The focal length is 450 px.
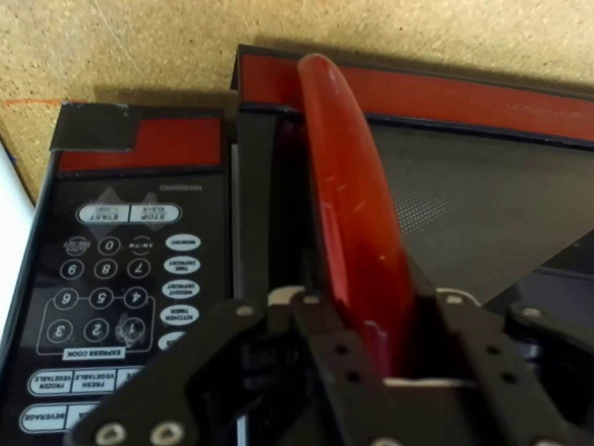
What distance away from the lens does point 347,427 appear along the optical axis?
75 mm

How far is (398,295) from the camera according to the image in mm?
135

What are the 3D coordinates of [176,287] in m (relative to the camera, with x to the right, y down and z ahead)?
(-0.057, 0.031, 0.214)

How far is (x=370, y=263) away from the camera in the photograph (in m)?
0.139

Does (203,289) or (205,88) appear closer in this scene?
(203,289)

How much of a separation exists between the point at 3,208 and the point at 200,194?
0.760ft

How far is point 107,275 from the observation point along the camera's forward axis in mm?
212

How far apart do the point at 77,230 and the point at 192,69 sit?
5.09 inches

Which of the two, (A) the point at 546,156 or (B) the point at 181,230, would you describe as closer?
(B) the point at 181,230

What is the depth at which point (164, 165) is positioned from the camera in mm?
250

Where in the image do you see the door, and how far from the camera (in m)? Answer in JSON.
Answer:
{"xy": [499, 102], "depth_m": 0.298}

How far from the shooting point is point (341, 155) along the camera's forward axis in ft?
0.554

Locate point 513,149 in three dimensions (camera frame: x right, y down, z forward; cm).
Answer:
(13.3, -4.5, 28.5)

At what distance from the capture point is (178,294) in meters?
0.212

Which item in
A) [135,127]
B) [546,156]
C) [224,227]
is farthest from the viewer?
[546,156]

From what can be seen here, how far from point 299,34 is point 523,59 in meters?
0.151

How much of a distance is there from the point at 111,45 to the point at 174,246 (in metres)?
0.136

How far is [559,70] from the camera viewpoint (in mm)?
318
